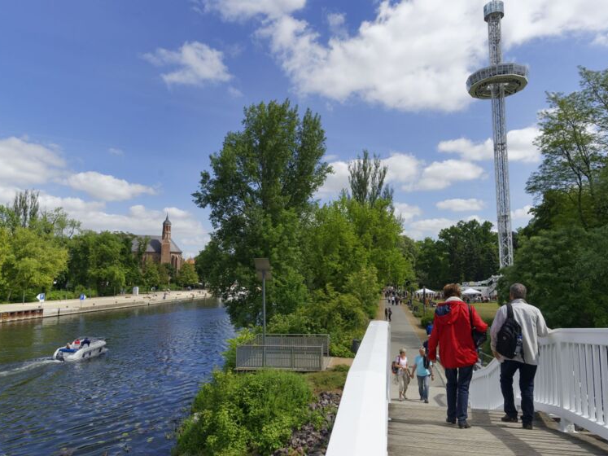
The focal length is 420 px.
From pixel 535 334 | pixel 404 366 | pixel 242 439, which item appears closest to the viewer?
pixel 535 334

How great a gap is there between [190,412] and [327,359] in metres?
5.89

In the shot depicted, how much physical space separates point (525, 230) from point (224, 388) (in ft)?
133

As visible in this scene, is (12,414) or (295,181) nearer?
(12,414)

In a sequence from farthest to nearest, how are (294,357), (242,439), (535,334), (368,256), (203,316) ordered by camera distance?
(203,316)
(368,256)
(294,357)
(242,439)
(535,334)

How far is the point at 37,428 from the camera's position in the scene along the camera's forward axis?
1647cm

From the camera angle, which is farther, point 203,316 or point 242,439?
point 203,316

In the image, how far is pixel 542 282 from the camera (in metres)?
19.9

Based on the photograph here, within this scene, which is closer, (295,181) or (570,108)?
(570,108)

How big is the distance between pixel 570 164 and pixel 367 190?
72.8 feet

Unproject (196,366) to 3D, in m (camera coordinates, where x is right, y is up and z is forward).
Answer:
(-6.96, -9.01, 27.72)

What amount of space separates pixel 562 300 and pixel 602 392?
1764 centimetres

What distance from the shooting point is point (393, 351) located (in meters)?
22.0

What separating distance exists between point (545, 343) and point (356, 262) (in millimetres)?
28884

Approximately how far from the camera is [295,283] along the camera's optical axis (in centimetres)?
2702

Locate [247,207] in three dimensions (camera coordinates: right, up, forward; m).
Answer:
(-3.65, 1.35, 27.74)

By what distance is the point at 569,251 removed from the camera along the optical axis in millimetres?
19792

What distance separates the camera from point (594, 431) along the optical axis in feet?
12.6

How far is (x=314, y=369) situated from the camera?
16.4 metres

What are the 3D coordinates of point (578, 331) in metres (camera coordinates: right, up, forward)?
(2.73, -1.03, 4.13)

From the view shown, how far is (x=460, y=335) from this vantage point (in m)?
4.71

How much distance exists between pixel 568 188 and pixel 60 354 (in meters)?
33.6

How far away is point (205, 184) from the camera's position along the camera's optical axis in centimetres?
2832
